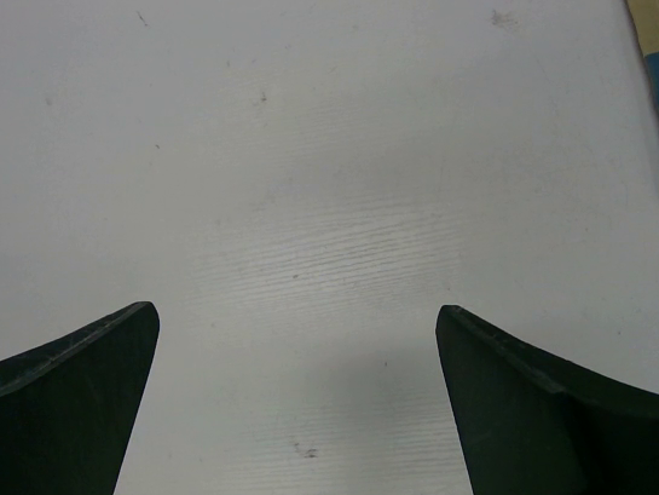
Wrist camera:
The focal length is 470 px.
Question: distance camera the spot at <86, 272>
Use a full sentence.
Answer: From where the picture was taken, the spot at <86, 272> is about 0.375 metres away.

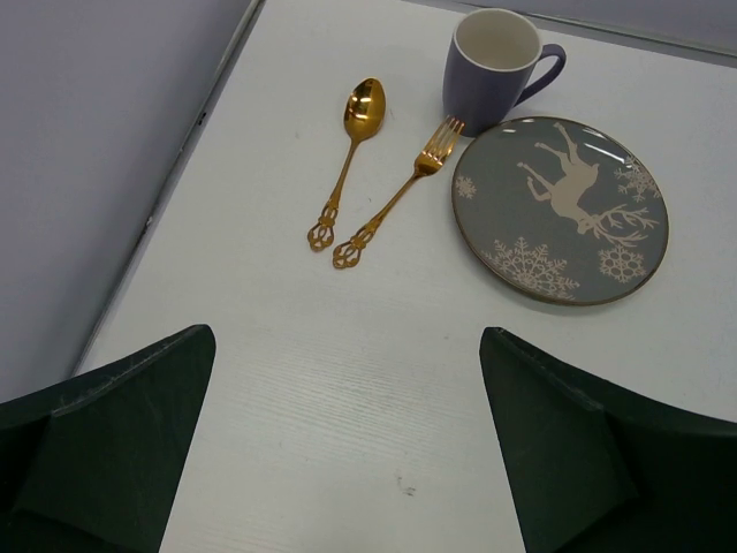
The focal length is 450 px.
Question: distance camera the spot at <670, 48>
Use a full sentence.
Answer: From where the picture was taken, the spot at <670, 48> is about 0.555 metres away.

